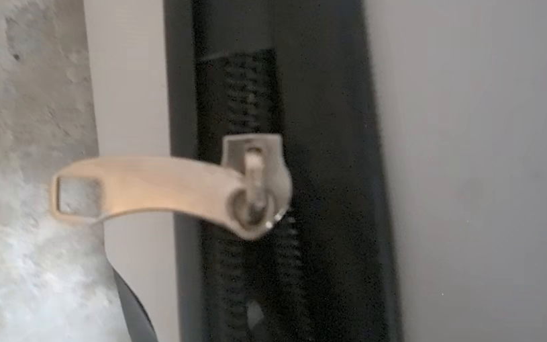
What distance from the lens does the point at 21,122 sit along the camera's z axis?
0.461 feet

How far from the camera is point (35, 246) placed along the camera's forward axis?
14.6cm

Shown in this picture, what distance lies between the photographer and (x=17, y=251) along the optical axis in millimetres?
142

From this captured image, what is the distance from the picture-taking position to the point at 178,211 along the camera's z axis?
76mm

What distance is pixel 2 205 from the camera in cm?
13.8

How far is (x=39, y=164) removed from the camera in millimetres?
146

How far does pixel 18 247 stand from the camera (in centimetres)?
14.2
